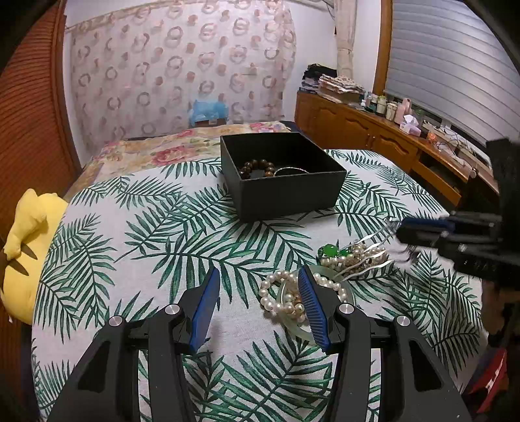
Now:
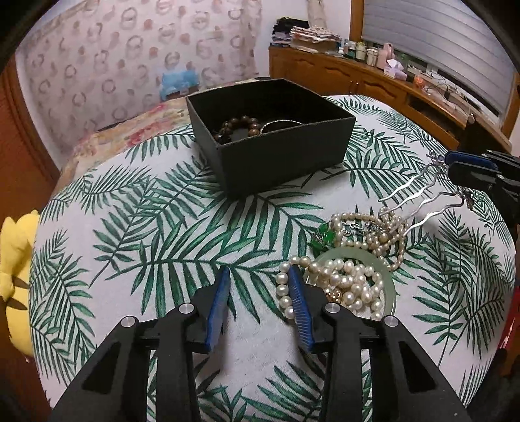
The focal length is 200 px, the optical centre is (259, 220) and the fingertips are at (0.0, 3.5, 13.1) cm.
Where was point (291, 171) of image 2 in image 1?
[292, 207]
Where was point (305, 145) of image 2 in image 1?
[304, 189]
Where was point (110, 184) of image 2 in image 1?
[145, 190]
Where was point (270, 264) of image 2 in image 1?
[263, 269]
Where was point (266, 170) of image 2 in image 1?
[272, 204]
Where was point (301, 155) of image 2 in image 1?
[300, 196]
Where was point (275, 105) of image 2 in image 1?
[289, 154]
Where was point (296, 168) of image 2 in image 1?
[296, 206]
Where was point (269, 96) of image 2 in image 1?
[285, 146]
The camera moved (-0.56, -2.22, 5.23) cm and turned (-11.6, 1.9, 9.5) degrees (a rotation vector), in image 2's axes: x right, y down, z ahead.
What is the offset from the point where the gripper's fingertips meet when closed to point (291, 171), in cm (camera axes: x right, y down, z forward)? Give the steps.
In image 1: (292, 207)
Lens distortion: too large to triangulate
Depth ≈ 16.7 cm
Right of the camera ≈ 2.7 cm
Down from the camera ≈ -4.3 cm
Offset = (right, down, depth) − fingertips = (2.7, -4.3, 16.7) − (0.0, 3.5, 13.1) = (2.7, -7.8, 3.6) cm
Between the fingers? no
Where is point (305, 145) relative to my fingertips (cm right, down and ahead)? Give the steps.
In image 1: (304, 189)
Lens distortion: too large to triangulate
Depth ≈ 14.9 cm
Right of the camera ≈ 3.7 cm
Down from the camera ≈ -6.0 cm
Offset = (right, down, depth) − fingertips = (3.7, -6.0, 14.9) − (0.0, 3.5, 13.1) = (3.7, -9.5, 1.8) cm
Between the fingers? no
